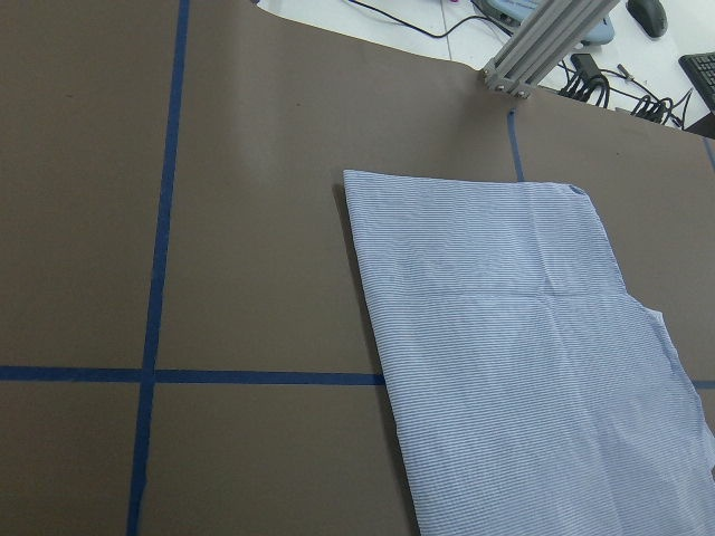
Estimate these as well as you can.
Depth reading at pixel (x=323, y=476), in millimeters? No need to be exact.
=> 404 mm
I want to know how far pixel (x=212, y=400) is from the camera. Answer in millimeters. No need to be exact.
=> 396 mm
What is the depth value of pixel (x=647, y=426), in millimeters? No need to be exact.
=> 541 mm
